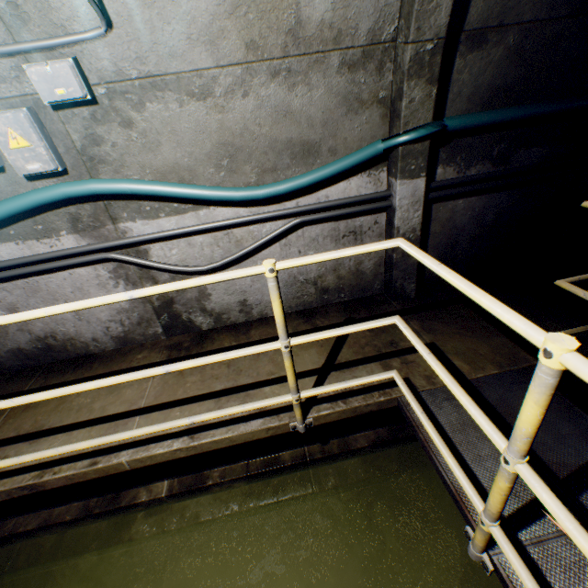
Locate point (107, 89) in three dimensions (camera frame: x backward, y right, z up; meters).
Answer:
(-2.05, -1.30, 1.42)

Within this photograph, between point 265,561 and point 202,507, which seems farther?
point 202,507

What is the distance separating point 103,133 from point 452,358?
3.24m

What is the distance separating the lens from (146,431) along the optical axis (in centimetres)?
189

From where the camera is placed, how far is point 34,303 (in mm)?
2807

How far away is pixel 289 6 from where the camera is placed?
1.93 metres

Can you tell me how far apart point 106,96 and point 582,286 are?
4.55m

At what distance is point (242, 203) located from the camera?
2.66m

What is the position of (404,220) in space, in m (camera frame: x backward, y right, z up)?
(-2.77, 1.04, 0.70)

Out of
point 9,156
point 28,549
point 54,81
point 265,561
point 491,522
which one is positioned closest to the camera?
point 491,522

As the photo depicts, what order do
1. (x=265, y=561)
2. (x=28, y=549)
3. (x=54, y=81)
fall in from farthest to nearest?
1. (x=28, y=549)
2. (x=265, y=561)
3. (x=54, y=81)

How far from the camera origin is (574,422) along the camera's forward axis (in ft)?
6.06

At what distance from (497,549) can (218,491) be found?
2080mm

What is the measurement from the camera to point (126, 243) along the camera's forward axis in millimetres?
2588

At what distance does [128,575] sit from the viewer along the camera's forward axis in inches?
89.8

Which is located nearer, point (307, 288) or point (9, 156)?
point (9, 156)

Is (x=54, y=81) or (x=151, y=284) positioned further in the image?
(x=151, y=284)

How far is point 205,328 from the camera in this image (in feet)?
10.7

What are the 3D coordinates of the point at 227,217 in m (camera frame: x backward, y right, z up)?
(-2.70, -0.61, 0.70)

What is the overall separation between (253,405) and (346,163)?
6.72ft

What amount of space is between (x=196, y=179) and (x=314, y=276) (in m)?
1.47

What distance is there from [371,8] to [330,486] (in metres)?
3.65

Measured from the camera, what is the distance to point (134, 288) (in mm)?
2898
